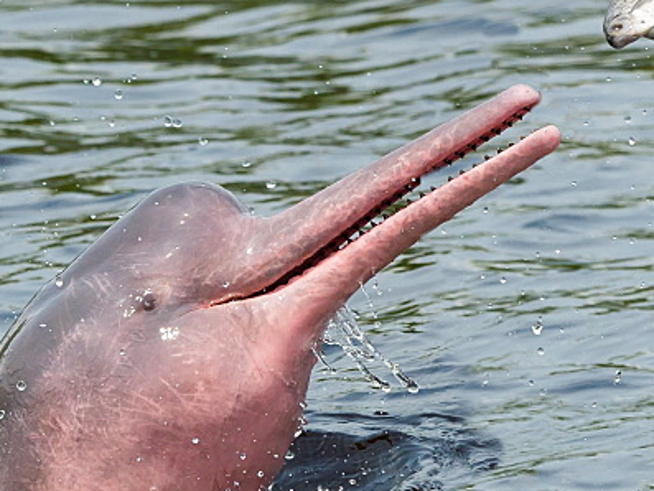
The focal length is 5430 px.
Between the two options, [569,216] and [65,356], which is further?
[569,216]

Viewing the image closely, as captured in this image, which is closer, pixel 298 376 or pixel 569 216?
pixel 298 376

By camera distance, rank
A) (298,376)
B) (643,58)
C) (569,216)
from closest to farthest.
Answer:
(298,376) → (569,216) → (643,58)

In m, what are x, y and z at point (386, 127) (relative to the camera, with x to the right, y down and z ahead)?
(0.30, -0.59, 27.37)

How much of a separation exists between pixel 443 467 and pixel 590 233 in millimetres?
5340

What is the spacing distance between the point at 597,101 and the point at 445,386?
7.27m

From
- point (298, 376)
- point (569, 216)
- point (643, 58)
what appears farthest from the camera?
point (643, 58)

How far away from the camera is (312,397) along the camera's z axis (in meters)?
21.6

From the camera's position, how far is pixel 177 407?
17.3 m

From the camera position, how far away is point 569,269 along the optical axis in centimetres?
2385

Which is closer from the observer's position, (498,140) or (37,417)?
(37,417)

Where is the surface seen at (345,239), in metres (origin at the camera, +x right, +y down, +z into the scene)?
(0.06, -0.02, 17.39)

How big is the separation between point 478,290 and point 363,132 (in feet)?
12.7

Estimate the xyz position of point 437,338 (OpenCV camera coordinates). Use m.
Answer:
(0.46, 0.39, 22.69)

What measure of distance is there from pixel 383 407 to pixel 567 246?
362 cm

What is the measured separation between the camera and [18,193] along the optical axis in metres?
26.7

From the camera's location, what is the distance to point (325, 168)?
2648 cm

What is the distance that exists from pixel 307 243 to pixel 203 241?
62 centimetres

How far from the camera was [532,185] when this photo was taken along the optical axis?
2642cm

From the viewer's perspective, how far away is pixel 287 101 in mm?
28767

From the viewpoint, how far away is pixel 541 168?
26.9 m

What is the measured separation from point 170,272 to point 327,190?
75 centimetres

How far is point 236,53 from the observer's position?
100 ft
